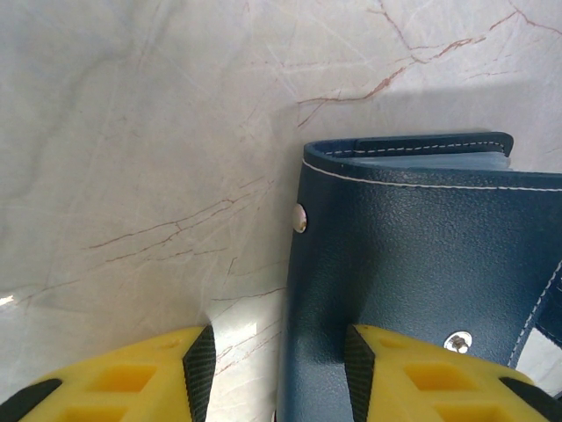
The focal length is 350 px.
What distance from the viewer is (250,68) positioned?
69 mm

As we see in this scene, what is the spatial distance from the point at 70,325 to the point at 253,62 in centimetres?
6.8

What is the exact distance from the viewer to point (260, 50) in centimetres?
6.9

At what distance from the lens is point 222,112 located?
0.071 meters

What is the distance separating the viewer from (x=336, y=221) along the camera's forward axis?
0.076 m

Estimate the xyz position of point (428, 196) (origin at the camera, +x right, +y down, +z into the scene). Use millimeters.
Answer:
(33, -3, 75)

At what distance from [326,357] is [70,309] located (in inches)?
2.48

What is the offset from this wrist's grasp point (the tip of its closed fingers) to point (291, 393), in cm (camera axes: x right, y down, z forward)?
(0.4, 1.6, 0.4)

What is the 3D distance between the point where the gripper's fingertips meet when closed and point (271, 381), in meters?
0.026

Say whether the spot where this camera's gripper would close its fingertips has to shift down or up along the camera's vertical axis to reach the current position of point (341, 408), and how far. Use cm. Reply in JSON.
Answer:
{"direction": "down", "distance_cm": 2.3}

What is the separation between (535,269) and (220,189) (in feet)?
0.282

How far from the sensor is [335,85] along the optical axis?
0.258ft

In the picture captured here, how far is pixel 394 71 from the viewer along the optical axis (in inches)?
3.30

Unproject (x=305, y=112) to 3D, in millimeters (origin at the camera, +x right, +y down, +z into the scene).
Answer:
(7, -22, 78)

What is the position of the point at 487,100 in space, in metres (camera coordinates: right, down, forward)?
(0.063, -0.033, 0.101)

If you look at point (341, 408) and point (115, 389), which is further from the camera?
point (341, 408)

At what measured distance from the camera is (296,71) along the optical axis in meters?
0.074

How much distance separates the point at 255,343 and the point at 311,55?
78mm

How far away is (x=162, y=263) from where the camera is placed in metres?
0.078

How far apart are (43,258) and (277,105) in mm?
57

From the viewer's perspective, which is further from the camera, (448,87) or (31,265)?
(448,87)

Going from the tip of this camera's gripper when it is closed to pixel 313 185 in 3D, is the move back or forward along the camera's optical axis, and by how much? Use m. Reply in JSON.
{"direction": "back", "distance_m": 0.017}

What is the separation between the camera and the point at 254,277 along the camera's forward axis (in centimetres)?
9.1

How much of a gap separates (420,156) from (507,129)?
4.3cm
